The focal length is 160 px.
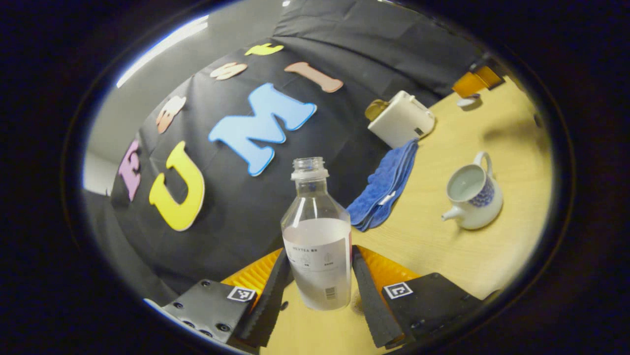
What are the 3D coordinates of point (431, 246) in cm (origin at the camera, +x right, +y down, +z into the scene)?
(18.6, 12.1, 17.8)

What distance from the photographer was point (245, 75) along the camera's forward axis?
20.97 inches

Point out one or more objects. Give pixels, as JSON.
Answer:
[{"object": "water bottle", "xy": [317, 246]}]

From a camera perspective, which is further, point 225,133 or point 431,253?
point 225,133

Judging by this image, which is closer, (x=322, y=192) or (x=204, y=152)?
(x=322, y=192)

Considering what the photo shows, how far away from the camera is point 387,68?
482 mm

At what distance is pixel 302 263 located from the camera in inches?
4.32

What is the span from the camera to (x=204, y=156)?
1.664ft

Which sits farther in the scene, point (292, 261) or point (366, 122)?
point (366, 122)

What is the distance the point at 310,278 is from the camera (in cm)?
10.9

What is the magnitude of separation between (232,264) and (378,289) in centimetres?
59.0

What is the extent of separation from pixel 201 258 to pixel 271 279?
0.61 meters

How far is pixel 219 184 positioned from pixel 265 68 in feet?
2.04

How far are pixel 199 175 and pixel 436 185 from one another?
2.457ft

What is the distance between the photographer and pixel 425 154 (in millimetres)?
385

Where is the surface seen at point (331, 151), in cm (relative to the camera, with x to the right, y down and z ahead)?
(5.6, -11.0, 53.5)

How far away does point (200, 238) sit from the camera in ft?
1.46

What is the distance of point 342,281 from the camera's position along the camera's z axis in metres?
0.11
